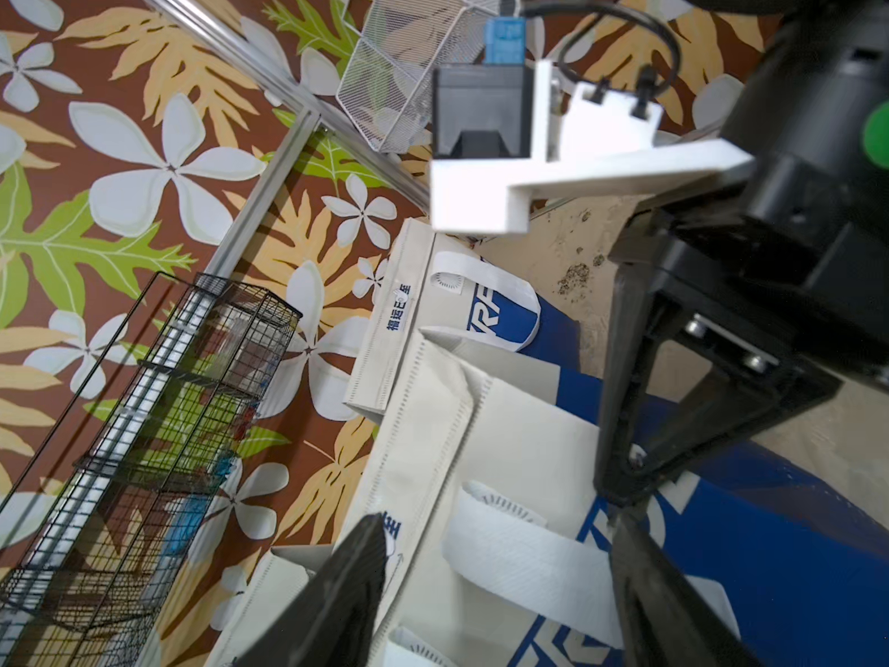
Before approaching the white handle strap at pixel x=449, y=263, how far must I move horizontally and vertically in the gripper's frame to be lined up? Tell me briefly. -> It's 4.8 cm to the left and 3.0 cm down.
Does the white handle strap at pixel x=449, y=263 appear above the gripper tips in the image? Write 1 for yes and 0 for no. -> 1.
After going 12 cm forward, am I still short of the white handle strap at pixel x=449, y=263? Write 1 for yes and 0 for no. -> 1
